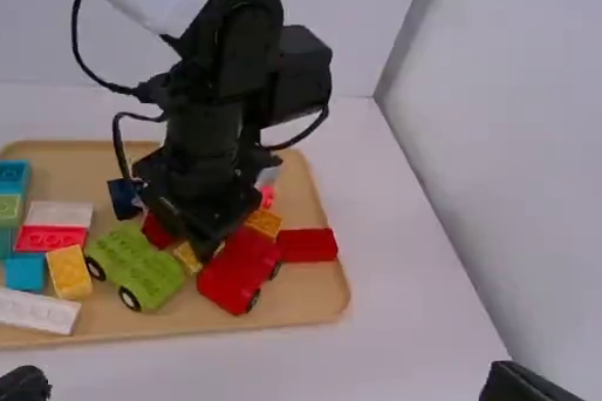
- How long is the yellow block near (70, 272) please?
(A) 1.0cm
(B) 3.1cm
(C) 5.3cm
(D) 1.8cm
- (C)
- Which one's nearer, the tray near (298, 306) or the white block near (19, 310)?
(A) the tray
(B) the white block
- (B)
- Roughly how far is the yellow block near (70, 272) from the tray near (298, 306) in the actual scene?
(A) 22.9cm
(B) 41.5cm
- (A)
- Judging from the image, how far is the green car near (139, 269) from the white block near (19, 310)?
(A) 11.2cm
(B) 7.9cm
- (A)
